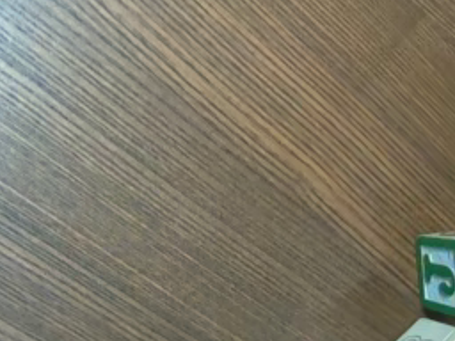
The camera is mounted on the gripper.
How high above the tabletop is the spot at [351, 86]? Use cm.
0.0

